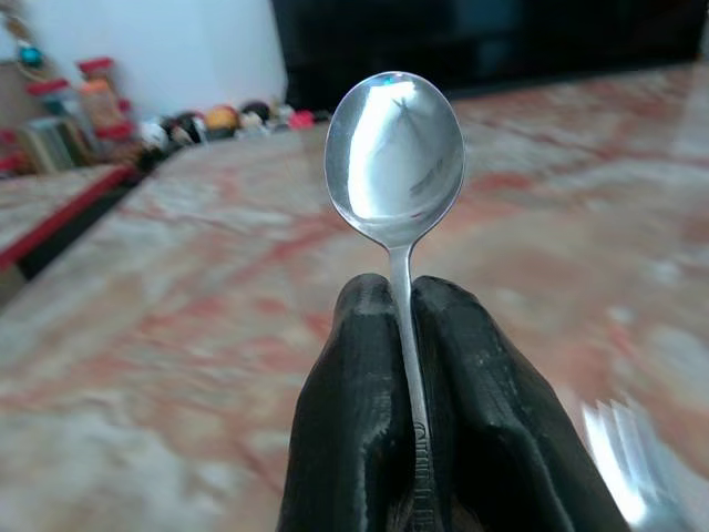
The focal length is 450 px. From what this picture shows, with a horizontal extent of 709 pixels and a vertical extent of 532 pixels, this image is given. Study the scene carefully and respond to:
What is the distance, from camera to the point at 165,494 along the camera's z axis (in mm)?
207

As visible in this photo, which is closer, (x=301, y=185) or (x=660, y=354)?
(x=660, y=354)

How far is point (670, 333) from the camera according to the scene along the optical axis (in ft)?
0.787

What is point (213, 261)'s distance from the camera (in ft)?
1.316

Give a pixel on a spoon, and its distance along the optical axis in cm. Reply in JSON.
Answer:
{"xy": [396, 150], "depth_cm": 12.4}

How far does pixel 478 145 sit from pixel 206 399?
0.432 meters

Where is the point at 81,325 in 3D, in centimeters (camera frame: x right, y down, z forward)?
(-21.1, 4.7, 34.7)

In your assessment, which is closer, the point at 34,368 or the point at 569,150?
the point at 34,368

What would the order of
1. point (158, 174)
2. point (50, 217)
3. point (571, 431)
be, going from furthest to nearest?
point (158, 174) > point (50, 217) > point (571, 431)

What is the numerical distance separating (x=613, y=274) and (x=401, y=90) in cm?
23.2

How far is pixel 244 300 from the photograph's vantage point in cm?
33.7

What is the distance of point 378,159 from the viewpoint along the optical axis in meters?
0.124

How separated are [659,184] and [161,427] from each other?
1.390ft

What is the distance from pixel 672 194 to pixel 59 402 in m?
0.473

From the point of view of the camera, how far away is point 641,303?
0.863 feet

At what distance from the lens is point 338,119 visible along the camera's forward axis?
0.127 metres

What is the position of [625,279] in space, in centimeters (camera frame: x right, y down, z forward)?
(17.2, 1.0, 28.4)

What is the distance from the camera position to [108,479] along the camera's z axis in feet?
0.721
